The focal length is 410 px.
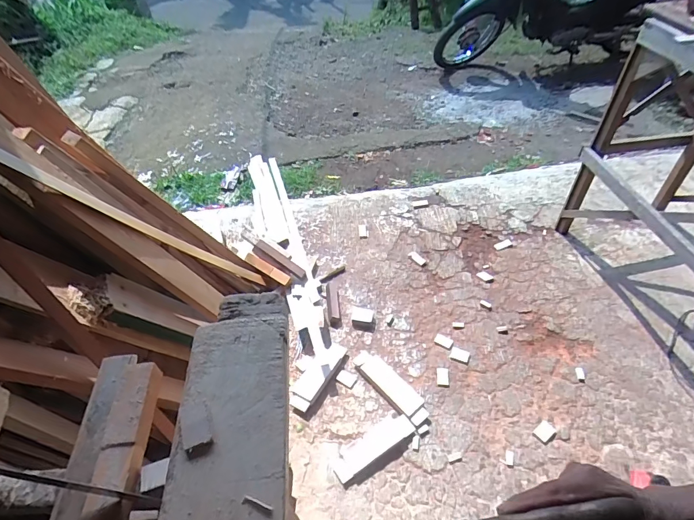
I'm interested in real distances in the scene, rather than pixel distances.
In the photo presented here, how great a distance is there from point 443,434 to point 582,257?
907 millimetres

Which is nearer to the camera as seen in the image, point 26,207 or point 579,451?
point 26,207

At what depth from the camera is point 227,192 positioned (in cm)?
206.9

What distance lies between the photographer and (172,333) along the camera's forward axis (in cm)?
106.3

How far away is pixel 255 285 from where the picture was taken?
1.447m

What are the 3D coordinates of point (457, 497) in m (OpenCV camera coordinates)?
(0.287, 0.619, 1.059)

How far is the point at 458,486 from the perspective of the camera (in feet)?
3.520

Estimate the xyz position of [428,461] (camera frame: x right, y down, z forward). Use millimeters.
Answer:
(223, 554, 1115)

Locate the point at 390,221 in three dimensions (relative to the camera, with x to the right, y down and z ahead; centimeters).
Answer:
(18.8, -16.6, 176.2)

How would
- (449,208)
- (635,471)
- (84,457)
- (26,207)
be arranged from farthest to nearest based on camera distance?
1. (449,208)
2. (635,471)
3. (26,207)
4. (84,457)

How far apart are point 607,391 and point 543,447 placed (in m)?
0.282

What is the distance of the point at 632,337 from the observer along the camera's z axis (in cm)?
133.5

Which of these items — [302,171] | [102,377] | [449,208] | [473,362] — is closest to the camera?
[102,377]

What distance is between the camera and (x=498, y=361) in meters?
1.308

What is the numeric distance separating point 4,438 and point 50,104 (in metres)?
0.758

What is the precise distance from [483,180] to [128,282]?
5.183 ft

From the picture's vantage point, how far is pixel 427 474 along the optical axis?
1095 mm

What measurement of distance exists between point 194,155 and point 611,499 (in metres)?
2.444

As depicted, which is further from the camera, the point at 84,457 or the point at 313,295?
the point at 313,295

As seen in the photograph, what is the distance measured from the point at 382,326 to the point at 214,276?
0.591 m

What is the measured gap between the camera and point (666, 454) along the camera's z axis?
109.1cm

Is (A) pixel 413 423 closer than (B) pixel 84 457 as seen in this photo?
No

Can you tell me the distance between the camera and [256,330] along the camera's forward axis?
1.966ft
